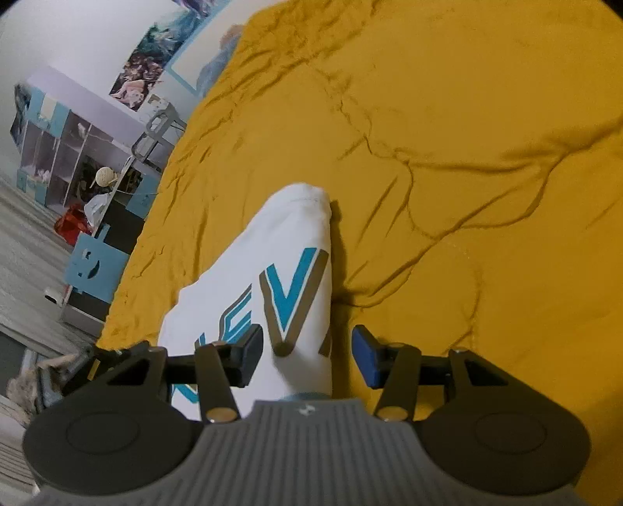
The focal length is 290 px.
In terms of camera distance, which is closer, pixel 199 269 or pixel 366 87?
pixel 366 87

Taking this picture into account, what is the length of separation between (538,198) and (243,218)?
0.336 metres

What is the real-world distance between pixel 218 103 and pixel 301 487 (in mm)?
1174

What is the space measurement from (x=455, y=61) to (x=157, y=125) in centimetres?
180.8

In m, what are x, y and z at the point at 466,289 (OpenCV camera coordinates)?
(0.085, 0.014, 0.140)

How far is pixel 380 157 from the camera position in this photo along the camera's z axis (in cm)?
24.8

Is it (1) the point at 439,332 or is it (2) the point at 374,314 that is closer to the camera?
(1) the point at 439,332

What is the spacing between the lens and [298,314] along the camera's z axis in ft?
0.519

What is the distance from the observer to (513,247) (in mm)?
129

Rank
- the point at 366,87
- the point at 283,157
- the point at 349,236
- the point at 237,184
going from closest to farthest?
the point at 349,236 < the point at 366,87 < the point at 283,157 < the point at 237,184

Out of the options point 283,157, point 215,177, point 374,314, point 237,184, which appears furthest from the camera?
point 215,177

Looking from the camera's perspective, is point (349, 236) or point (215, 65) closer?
point (349, 236)

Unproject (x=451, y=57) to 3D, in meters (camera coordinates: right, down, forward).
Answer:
(0.157, -0.225, 0.232)

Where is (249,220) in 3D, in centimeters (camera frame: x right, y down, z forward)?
(-7.6, -5.5, 36.7)

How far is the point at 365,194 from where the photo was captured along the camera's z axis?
9.44 inches

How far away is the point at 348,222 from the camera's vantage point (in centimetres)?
23.6

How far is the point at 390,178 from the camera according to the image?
8.88 inches

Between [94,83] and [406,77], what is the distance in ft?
7.558

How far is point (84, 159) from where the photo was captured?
183.6 cm

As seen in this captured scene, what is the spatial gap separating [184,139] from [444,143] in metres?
1.025

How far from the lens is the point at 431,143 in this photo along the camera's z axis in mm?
205

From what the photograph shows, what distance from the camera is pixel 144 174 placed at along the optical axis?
5.476 ft

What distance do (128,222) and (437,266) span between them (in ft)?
8.009
